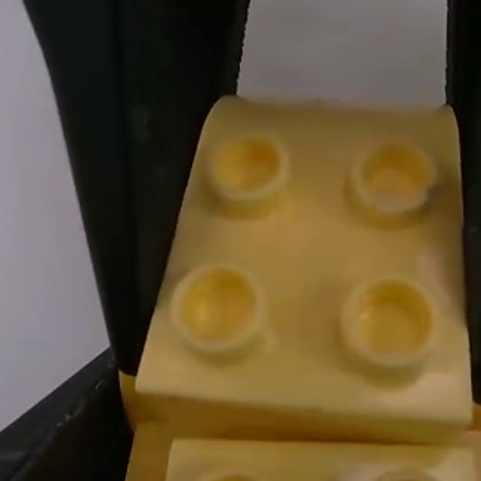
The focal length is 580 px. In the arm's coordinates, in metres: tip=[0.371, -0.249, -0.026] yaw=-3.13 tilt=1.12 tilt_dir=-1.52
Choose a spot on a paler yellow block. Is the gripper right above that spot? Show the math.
Paler yellow block: pixel (310, 321)
Where the gripper would land: (314, 378)
Gap right in the picture ≈ 0.003 m
Gap up in the picture ≈ -0.006 m (measured parallel to the ground, though from here the point appears above the landing spot)
Picture right, in the arm's axes = (cos(yaw), sin(yaw)) = (cos(-3.13), sin(-3.13)) = (-1.000, -0.012)
Picture up, in the arm's axes = (-sin(yaw), cos(yaw)) = (0.012, -1.000)
Move = gap right × picture right + gap up × picture up = 0.003 × (-1.000, -0.012) + (-0.006) × (0.012, -1.000) = (-0.003, 0.006) m
Target = tip + move = (0.371, -0.249) + (-0.003, 0.006) = (0.368, -0.243) m
Length of the move = √((-0.003)² + 0.006²) = 0.007 m
Lined up (within 0.02 m)? 0.007 < 0.02, so yes
